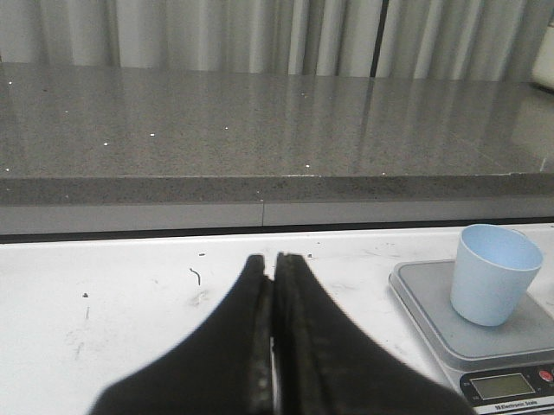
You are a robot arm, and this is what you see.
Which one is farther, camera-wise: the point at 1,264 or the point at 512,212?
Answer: point at 512,212
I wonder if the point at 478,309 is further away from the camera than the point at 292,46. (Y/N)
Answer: N
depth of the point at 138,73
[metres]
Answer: 1.054
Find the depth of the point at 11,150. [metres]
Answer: 0.592
